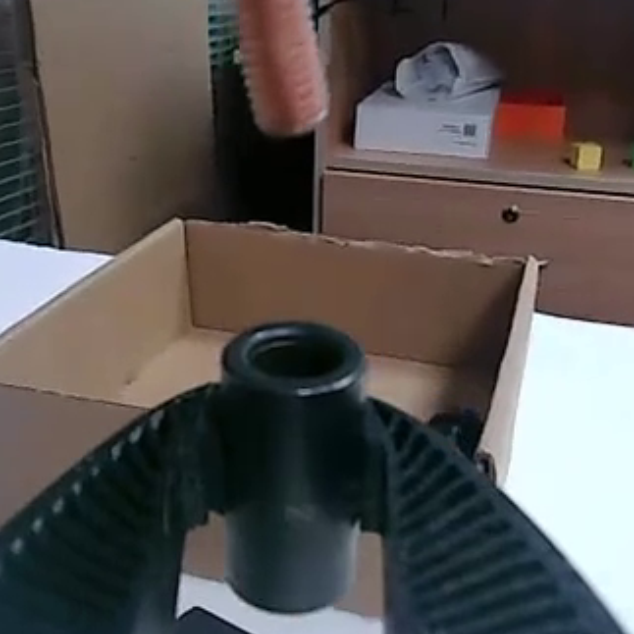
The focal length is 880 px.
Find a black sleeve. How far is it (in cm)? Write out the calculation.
Pixel: (293, 509)
Edge pixels: (295, 322), (295, 613)
Size in the image = 613 - 322 = 291 px
Real size: about 4.0 cm
Distance = focal length * real size / size in the image = 880 * 4.0 / 291 = 12.1 cm
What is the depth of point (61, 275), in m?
0.47
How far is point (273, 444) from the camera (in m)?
0.11
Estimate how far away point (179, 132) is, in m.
1.55
